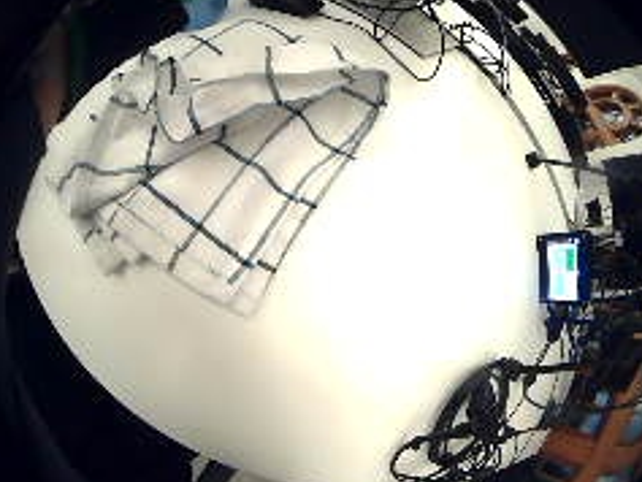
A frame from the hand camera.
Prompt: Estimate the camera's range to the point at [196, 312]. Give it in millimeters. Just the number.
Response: 132

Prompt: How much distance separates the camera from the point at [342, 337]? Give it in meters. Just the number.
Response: 0.152

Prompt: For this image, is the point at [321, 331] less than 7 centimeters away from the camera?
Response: no

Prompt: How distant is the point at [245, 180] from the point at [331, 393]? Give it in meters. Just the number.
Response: 0.185

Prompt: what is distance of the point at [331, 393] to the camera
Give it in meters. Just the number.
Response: 0.142

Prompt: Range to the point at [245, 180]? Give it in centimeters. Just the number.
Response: 14.7

